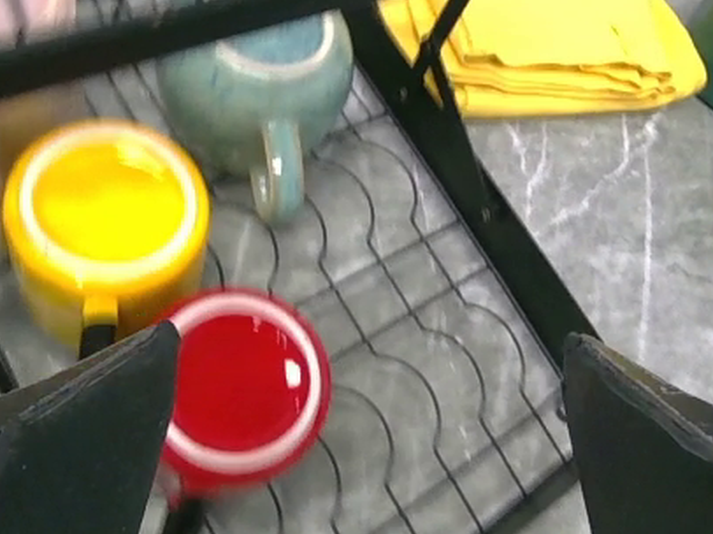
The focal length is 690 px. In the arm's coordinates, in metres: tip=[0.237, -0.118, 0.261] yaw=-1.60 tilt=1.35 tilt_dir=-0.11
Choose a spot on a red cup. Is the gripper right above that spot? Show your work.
Red cup: pixel (252, 373)
Where the gripper would land: (249, 457)
Gap right in the image ≈ -0.002 m
Gap up in the image ≈ 0.035 m
Image right, in the arm's axes = (cos(yaw), sin(yaw)) = (cos(-1.60), sin(-1.60)) = (-0.029, -1.000)
Image up, in the arm's axes = (-sin(yaw), cos(yaw)) = (1.000, -0.029)
Move = gap right * image right + gap up * image up = -0.002 * (-0.029, -1.000) + 0.035 * (1.000, -0.029) = (0.035, 0.001) m
New position = tip + move = (0.237, -0.118) + (0.035, 0.001) = (0.272, -0.117) m
Distance to move = sqrt(0.035^2 + 0.001^2) = 0.035 m
Lined up (within 0.02 m)? 0.035 >= 0.02, so no
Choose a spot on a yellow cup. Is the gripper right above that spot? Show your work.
Yellow cup: pixel (108, 208)
Where the gripper would land: (249, 457)
Gap right in the image ≈ -0.071 m
Gap up in the image ≈ 0.097 m
Image right, in the arm's axes = (cos(yaw), sin(yaw)) = (cos(-1.60), sin(-1.60)) = (-0.029, -1.000)
Image up, in the arm's axes = (-sin(yaw), cos(yaw)) = (1.000, -0.029)
Move = gap right * image right + gap up * image up = -0.071 * (-0.029, -1.000) + 0.097 * (1.000, -0.029) = (0.099, 0.068) m
New position = tip + move = (0.237, -0.118) + (0.099, 0.068) = (0.336, -0.050) m
Distance to move = sqrt(0.099^2 + 0.068^2) = 0.120 m
Lined up (within 0.02 m)? 0.120 >= 0.02, so no
